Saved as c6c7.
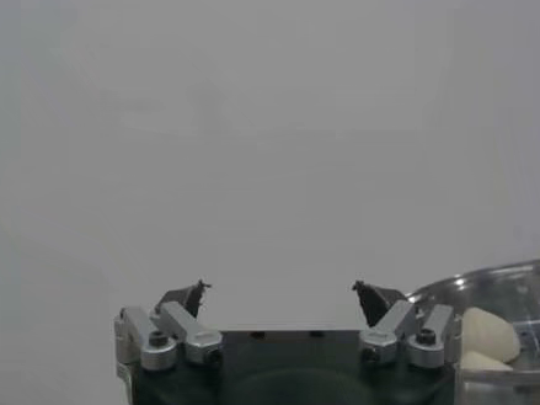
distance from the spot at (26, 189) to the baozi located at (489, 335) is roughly 0.695 m
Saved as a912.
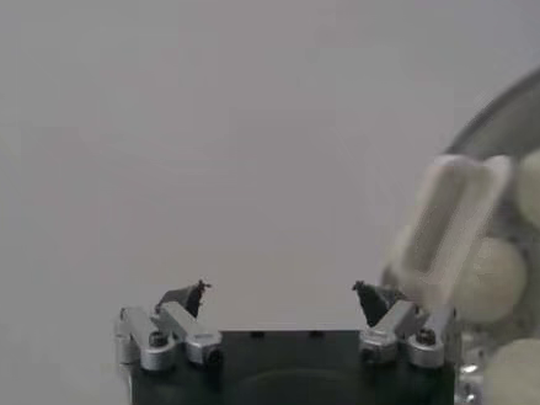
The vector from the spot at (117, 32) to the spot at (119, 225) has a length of 0.261 m.
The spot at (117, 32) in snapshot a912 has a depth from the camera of 0.536 m.
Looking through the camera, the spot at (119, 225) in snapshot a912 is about 0.547 m away.
